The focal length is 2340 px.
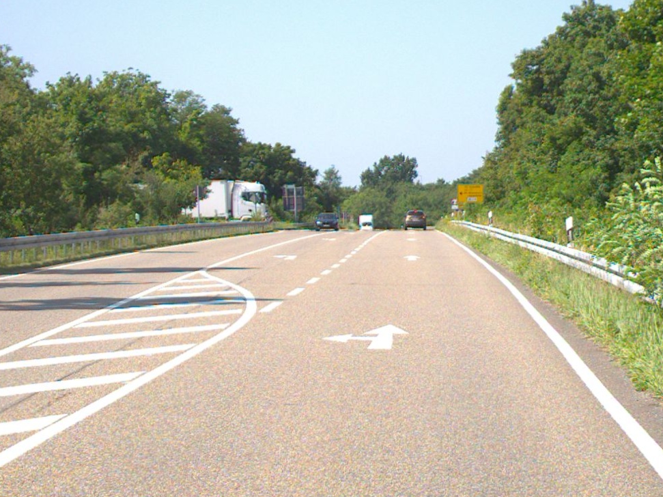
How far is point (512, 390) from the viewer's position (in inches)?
762

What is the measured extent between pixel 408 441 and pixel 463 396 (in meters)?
3.55

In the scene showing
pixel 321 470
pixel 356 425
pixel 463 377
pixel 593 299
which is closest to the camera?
pixel 321 470

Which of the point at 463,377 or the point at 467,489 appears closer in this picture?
the point at 467,489

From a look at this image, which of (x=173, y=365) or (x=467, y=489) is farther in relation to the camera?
(x=173, y=365)

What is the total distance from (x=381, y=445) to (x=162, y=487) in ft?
8.72

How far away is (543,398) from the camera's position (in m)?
18.5

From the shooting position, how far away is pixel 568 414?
671 inches

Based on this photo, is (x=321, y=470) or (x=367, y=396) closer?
(x=321, y=470)

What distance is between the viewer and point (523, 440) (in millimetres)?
15048

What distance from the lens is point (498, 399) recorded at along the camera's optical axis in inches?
717

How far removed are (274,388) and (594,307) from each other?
1229cm

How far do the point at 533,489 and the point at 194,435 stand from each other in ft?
11.7

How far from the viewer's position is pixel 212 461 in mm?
13956

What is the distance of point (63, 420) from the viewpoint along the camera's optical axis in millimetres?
16547

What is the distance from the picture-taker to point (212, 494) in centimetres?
1227

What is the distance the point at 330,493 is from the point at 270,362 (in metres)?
10.1

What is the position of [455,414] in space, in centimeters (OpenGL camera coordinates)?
(92, -121, -1724)

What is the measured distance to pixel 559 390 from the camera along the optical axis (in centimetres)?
1924

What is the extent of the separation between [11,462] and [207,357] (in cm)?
954

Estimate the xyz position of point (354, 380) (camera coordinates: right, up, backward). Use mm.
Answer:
(203, -1133, -20203)

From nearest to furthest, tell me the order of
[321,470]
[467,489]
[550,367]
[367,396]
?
[467,489] → [321,470] → [367,396] → [550,367]

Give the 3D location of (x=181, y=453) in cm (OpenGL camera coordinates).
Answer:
(-92, -125, -1436)
